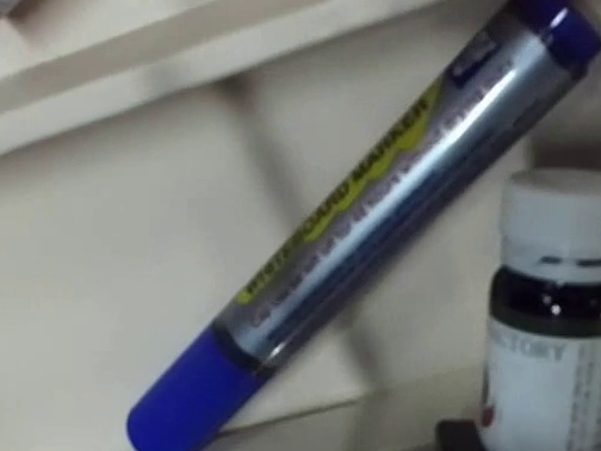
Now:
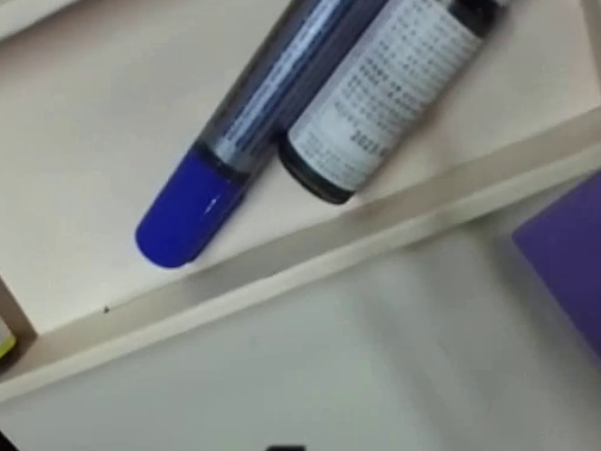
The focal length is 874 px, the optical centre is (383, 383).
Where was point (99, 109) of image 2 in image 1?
[70, 251]
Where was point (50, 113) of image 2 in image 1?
[5, 251]
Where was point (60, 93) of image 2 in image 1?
[20, 228]
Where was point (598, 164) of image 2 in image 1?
out of view
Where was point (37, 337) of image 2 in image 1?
out of view
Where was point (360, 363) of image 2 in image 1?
out of view
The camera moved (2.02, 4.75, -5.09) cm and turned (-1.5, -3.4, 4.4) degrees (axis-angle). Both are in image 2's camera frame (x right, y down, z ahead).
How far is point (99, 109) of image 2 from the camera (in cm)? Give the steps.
In image 1: (70, 251)
Lens distortion: small
Corrected for the turn = (70, 251) rotated by (1.5, 3.4, -4.4) degrees = (116, 252)
Parallax in y = 252 - 109 = 143 px
Pixels from centre = 252 - 383 = -131 px
Depth = (focal length * move down - pixels from centre * move ahead) / parallax = (874 * 4.75 - (-131) * (-5.09)) / 143 = (4151.5 - 666.79) / 143 = 3484.71 / 143 = 24.4 cm
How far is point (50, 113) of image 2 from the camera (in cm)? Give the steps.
In image 1: (5, 251)
Lens distortion: small
Corrected for the turn = (5, 251) rotated by (1.5, 3.4, -4.4) degrees = (54, 258)
Parallax in y = 258 - 113 = 145 px
Pixels from centre = 258 - 383 = -125 px
Depth = (focal length * move down - pixels from centre * move ahead) / parallax = (874 * 4.75 - (-125) * (-5.09)) / 145 = (4151.5 - 636.25) / 145 = 3515.25 / 145 = 24.2 cm
